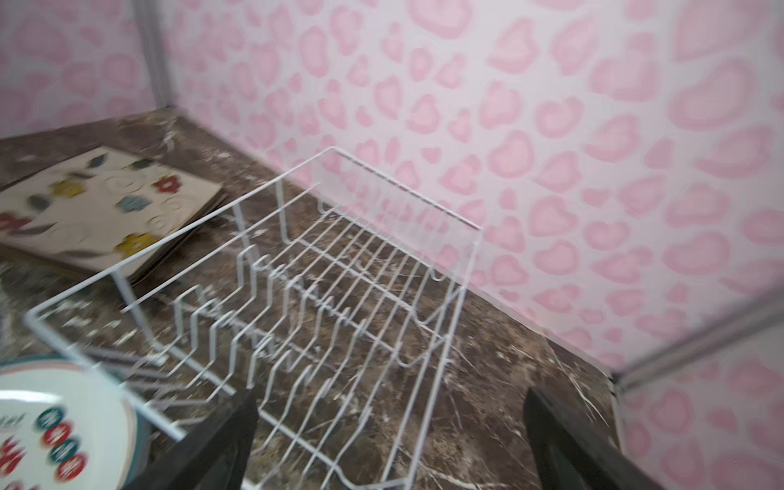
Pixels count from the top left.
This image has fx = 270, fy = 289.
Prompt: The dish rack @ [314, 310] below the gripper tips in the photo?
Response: no

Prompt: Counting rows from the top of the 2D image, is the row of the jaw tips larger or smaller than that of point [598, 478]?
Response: smaller

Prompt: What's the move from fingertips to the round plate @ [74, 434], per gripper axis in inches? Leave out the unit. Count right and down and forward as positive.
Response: [-11.4, +6.6, +3.4]

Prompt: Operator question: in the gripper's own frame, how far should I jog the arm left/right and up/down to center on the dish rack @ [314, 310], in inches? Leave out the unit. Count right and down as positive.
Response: [-4.7, +7.3]

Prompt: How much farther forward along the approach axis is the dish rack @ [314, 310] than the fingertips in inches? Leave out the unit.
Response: 10.8

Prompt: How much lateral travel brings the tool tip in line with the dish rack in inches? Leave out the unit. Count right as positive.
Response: -4.7

